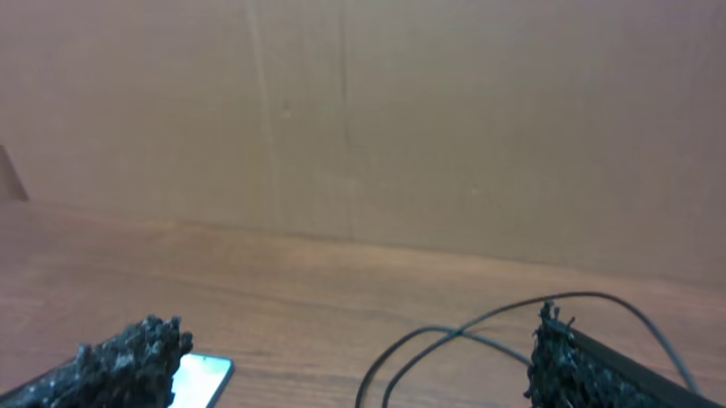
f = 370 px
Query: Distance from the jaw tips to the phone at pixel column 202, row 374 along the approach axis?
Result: 21.9 centimetres.
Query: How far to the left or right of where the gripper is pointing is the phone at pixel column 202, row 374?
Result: Left: 17.7 centimetres.
